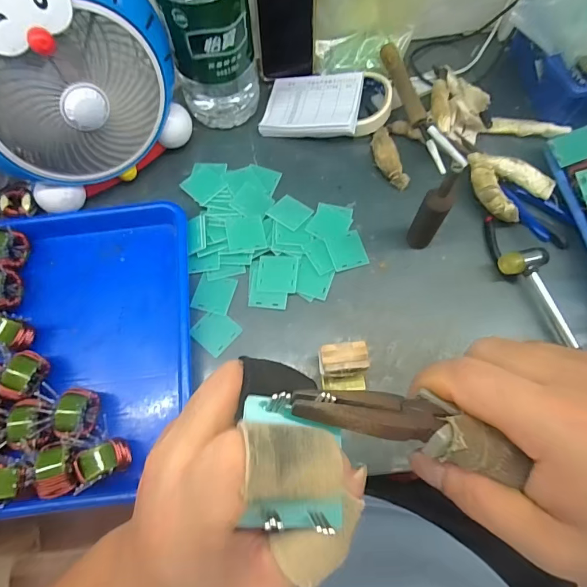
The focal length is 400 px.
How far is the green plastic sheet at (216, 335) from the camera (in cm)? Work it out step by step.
Endpoints: (230, 317), (202, 348)
Real size: about 4.8 cm
Size in the image = sqrt((230 - 202)^2 + (348 - 317)^2) = 42 px
Distance from the camera = focal length * real size / size in the image = 400 * 4.8 / 42 = 45.7 cm
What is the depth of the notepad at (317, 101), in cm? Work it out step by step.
Endpoints: (265, 108), (360, 103)
Real size: about 13.1 cm
Size in the image = sqrt((360 - 265)^2 + (108 - 103)^2) = 95 px
Distance from the camera = focal length * real size / size in the image = 400 * 13.1 / 95 = 55.2 cm
